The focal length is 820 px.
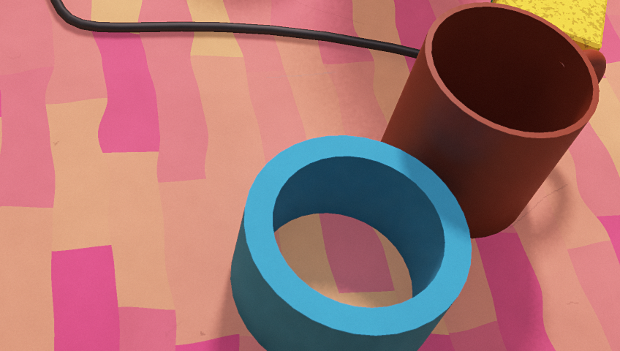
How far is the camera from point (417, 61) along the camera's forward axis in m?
0.382

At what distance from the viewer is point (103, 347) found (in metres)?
0.347

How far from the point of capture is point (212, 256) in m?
0.383

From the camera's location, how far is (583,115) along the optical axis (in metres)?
0.376

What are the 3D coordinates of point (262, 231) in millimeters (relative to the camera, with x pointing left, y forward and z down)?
(20, 339, 23)

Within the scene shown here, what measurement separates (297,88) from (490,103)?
10.7 centimetres

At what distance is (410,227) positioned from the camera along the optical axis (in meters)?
0.388

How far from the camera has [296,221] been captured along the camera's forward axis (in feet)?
1.324

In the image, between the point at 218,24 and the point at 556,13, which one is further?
the point at 556,13

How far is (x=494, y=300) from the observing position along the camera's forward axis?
1.310 ft

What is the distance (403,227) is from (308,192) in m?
0.049

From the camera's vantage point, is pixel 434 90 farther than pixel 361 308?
Yes

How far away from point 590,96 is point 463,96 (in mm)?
86

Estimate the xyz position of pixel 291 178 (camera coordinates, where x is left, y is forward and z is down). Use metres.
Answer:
(0.008, 0.361, 0.001)

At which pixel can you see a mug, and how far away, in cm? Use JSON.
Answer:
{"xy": [505, 90], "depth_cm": 43.7}

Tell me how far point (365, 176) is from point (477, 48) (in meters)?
0.097

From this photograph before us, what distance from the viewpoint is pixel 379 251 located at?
403mm

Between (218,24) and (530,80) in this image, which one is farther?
(218,24)
